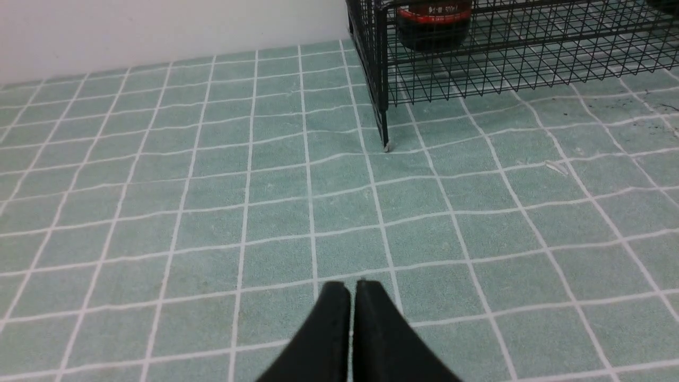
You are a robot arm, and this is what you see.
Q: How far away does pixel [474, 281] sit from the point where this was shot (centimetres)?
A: It's roughly 28.7 cm from the lens.
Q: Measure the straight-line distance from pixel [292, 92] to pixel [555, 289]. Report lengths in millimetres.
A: Around 300 mm.
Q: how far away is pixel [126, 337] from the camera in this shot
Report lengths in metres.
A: 0.276 m, roughly.
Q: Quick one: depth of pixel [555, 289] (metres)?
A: It's 0.279 m away.
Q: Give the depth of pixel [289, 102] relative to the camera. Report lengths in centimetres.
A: The camera is 45.5 cm from pixel [289, 102].
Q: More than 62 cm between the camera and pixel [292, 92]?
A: no
